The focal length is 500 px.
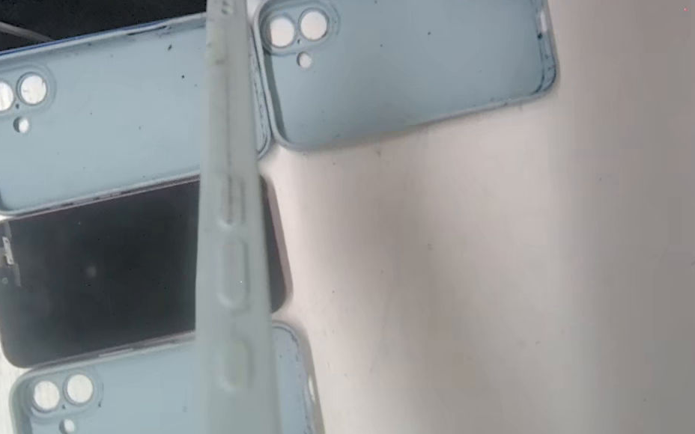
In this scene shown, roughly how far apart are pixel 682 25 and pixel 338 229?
21.0 centimetres

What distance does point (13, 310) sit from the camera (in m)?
0.220

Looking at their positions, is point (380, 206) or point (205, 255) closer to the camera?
point (205, 255)

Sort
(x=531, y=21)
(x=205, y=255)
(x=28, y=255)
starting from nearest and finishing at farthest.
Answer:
(x=205, y=255), (x=28, y=255), (x=531, y=21)

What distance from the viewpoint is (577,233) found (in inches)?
12.01

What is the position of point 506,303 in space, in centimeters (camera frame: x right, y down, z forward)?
(7.9, 4.3, 29.4)

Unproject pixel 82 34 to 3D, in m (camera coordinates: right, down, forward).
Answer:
(-0.134, -0.088, 0.235)

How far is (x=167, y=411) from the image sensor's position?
24.3 cm

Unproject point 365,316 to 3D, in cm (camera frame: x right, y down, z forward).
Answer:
(0.7, 4.9, 27.4)

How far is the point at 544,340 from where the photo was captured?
29.8 centimetres

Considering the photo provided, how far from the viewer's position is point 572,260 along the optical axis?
0.997 ft

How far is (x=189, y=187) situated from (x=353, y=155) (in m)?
0.088

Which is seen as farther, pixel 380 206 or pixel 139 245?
pixel 380 206

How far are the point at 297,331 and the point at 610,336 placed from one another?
16.5 centimetres

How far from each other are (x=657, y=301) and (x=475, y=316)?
97mm

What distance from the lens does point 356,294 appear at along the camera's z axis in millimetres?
273

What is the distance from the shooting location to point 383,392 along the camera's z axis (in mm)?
275

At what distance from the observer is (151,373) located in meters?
0.242

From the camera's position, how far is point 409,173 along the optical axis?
0.929ft

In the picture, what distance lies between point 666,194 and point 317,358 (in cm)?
20.3

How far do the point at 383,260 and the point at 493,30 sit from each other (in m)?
0.127

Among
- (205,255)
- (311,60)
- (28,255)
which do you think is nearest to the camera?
(205,255)

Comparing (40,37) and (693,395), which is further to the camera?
(693,395)
